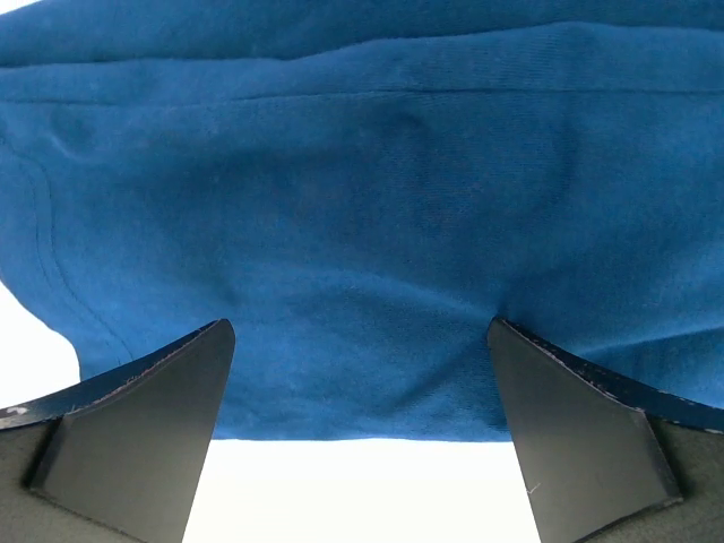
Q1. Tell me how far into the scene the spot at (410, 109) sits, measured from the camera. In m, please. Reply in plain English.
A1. The depth of the spot at (410, 109) is 0.13m.

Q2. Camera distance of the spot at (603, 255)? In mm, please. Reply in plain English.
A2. From the lens, the spot at (603, 255) is about 124mm away.

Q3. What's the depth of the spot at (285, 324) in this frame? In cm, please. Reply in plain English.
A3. From where the picture was taken, the spot at (285, 324) is about 16cm away.

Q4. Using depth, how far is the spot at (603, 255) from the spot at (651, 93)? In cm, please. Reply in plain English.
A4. The estimated distance from the spot at (651, 93) to the spot at (603, 255) is 4cm.

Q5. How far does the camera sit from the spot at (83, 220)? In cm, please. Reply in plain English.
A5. From the viewpoint of this photo, the spot at (83, 220) is 17cm away.

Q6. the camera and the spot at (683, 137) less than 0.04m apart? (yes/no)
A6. No.

